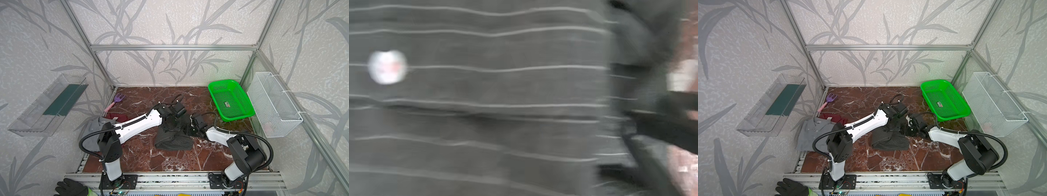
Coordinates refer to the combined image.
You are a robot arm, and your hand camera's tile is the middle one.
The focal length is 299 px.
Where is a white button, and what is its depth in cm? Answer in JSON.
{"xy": [387, 67], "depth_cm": 11.5}
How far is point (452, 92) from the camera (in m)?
0.111
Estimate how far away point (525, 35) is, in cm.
10.8
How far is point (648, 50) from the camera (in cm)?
16.4
